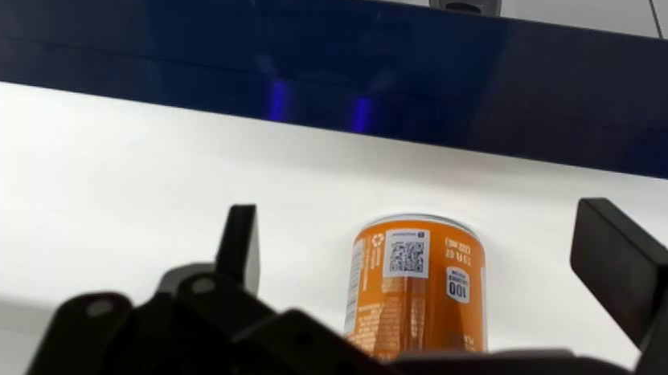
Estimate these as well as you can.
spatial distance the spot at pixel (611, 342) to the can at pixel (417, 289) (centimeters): 16.2
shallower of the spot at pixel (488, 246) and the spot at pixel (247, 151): spot at pixel (247, 151)
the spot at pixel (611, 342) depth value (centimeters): 33.1
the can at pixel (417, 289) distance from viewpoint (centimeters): 22.9
